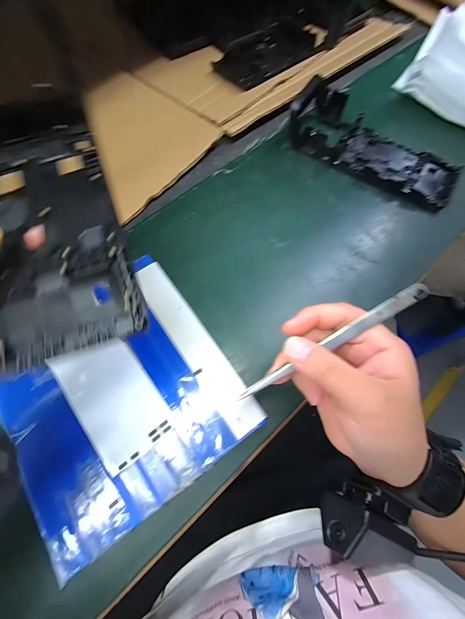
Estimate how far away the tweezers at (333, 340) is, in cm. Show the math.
Edges: (239, 399), (426, 286)
Actual size across the view ≈ 13.8 cm
Size in the image = √((426 - 239)² + (399 - 286)²) = 218 px
Focal length ≈ 260 px
Distance from the camera = focal length · actual size / size in the image = 260 · 13.8 / 218 = 16.5 cm
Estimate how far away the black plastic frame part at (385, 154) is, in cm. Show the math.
Edges: (291, 104), (451, 197)
Actual size across the view ≈ 22.4 cm
Size in the image = √((451 - 291)² + (197 - 104)²) = 185 px
Distance from the camera = focal length · actual size / size in the image = 260 · 22.4 / 185 = 31.5 cm
